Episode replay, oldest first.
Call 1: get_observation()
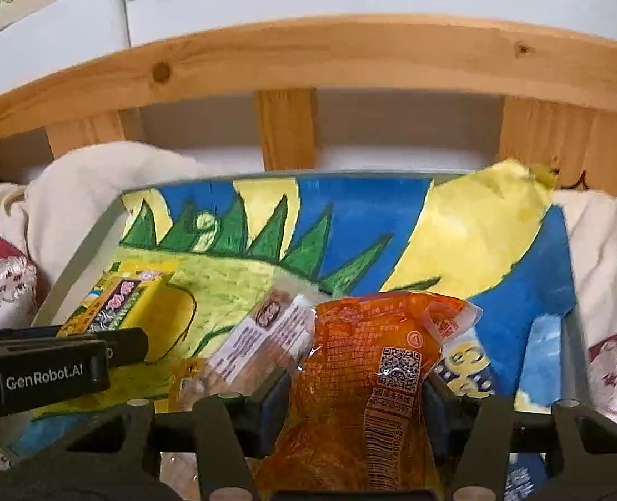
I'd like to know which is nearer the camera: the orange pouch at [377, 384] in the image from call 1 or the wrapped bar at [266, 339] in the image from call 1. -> The orange pouch.
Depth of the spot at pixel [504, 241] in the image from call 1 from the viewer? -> Roughly 24.1 cm.
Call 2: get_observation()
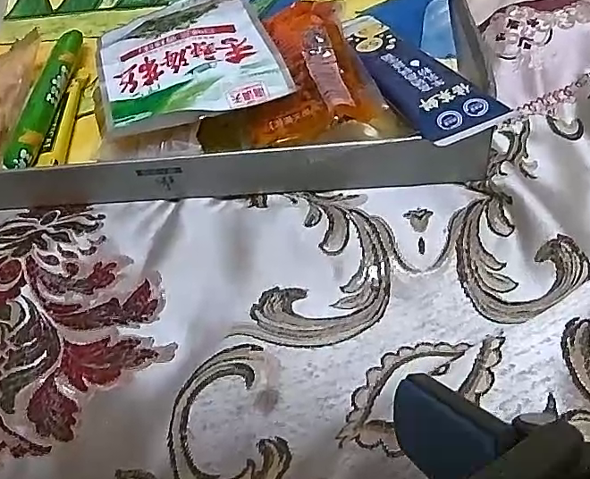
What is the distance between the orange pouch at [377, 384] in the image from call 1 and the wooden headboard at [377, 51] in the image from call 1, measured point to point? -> Roughly 23.1 cm.
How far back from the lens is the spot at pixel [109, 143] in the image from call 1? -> Roughly 35.5 cm.
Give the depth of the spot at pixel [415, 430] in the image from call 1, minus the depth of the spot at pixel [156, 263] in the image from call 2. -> -19.4 cm.
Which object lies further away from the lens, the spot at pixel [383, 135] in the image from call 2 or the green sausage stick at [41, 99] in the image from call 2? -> The green sausage stick at [41, 99] in the image from call 2.
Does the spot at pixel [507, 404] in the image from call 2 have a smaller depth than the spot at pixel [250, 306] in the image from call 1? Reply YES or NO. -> YES.
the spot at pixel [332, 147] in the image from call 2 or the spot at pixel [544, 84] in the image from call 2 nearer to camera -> The spot at pixel [332, 147] in the image from call 2.
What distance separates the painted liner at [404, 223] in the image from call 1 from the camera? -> Roughly 28.0 cm.
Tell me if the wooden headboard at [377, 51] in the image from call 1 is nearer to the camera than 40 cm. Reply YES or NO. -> YES.
